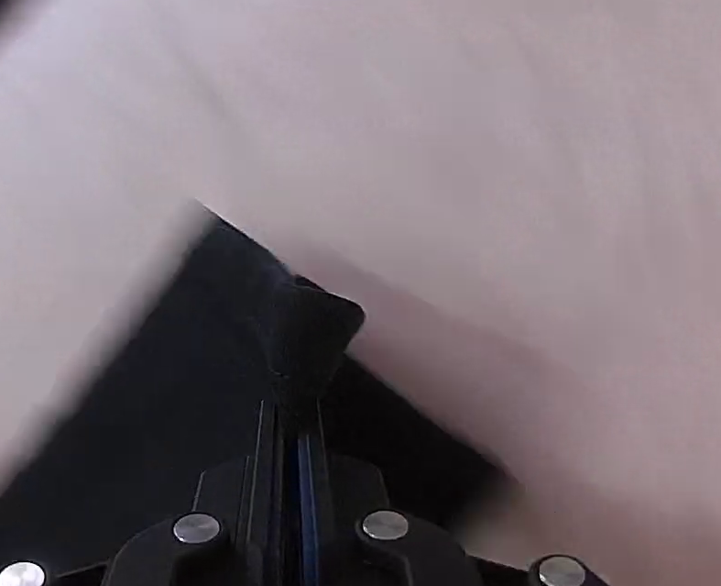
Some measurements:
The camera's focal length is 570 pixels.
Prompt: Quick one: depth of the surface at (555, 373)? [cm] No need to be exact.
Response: 18 cm

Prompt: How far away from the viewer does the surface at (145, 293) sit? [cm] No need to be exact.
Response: 27 cm

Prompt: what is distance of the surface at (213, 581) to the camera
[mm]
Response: 68 mm

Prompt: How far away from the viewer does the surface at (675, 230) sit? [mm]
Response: 187 mm

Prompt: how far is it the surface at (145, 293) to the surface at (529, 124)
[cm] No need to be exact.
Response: 20 cm

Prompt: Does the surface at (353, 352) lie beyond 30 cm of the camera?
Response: No

